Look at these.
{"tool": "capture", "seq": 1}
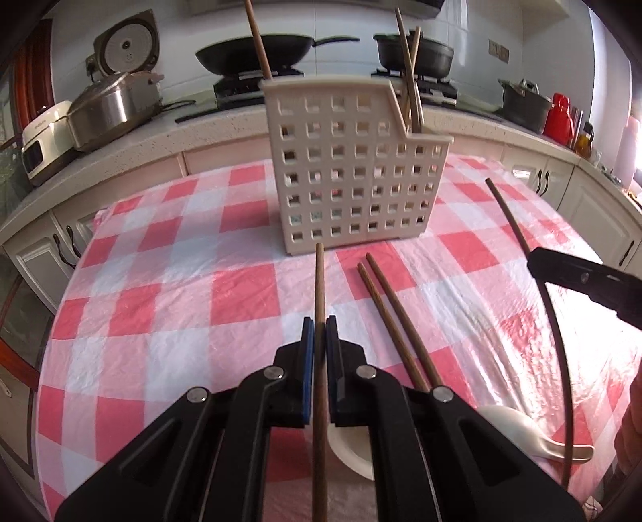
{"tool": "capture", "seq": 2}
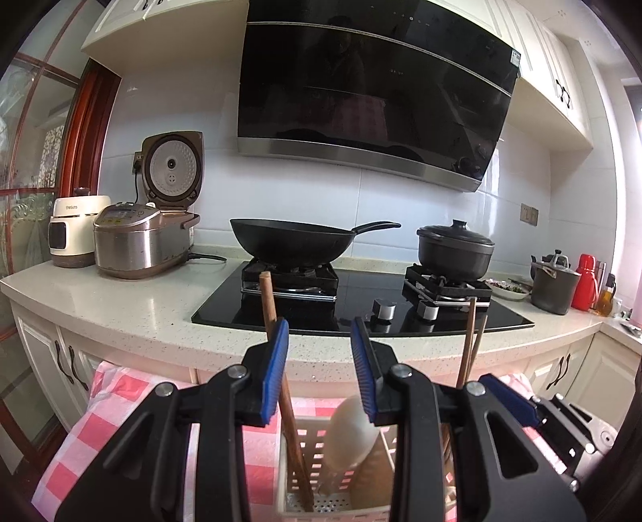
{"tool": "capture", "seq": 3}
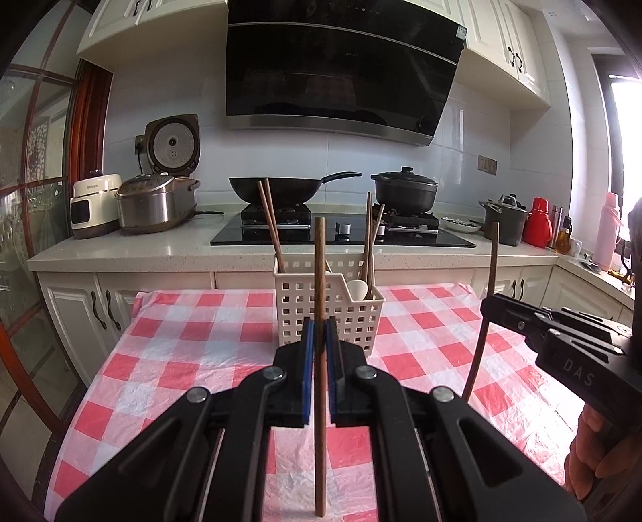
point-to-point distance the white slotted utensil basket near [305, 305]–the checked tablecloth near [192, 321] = 260 millimeters
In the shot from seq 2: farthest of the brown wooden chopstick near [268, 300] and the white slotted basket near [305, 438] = the white slotted basket
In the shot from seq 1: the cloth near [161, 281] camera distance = 205 millimeters
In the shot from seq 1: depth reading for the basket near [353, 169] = 173 millimeters
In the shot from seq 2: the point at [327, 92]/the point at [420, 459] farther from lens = the point at [327, 92]
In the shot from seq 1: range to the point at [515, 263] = 213 millimeters
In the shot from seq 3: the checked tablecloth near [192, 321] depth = 426 millimeters
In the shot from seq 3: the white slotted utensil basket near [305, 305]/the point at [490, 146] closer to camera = the white slotted utensil basket near [305, 305]
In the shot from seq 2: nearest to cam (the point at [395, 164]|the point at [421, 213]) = the point at [395, 164]
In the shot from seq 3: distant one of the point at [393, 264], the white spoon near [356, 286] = the point at [393, 264]
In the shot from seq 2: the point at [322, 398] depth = 357 millimeters
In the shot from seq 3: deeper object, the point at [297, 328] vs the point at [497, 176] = the point at [497, 176]
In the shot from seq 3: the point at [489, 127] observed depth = 1076 millimeters
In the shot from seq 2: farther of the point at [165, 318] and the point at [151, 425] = the point at [165, 318]
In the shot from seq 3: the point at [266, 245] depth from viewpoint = 589 millimeters
